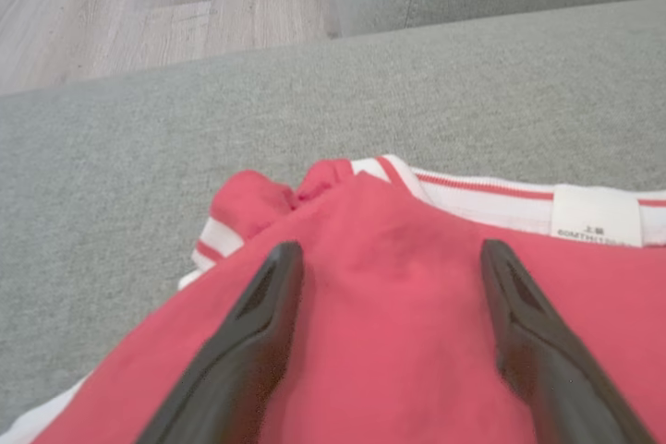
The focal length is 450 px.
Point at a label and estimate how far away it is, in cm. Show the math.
Pixel: (596, 210)
Edge pixels: (553, 212), (640, 219)
Span in pixels = sqrt((640 - 553)^2 + (219 - 212)^2) = 87 px
True span: about 2.6 cm
Distance = focal length * true span / span in pixels = 450 * 2.6 / 87 = 13.4 cm
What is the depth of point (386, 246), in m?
0.11
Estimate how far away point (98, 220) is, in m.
0.15
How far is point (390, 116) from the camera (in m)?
0.18
